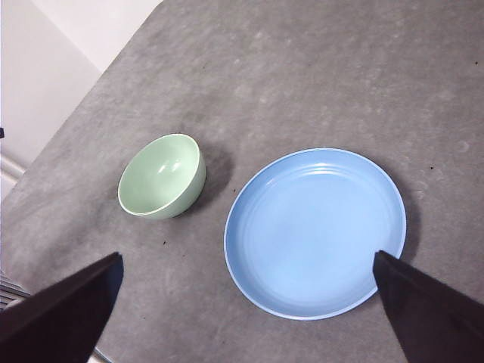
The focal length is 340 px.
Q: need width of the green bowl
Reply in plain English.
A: To fit around the green bowl, the fingers should spread 13.4cm.
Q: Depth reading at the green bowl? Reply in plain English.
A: As far as I can tell, the green bowl is 54.6cm from the camera.
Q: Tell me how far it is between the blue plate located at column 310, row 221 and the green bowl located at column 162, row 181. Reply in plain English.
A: The actual distance between the blue plate located at column 310, row 221 and the green bowl located at column 162, row 181 is close to 26.5cm.
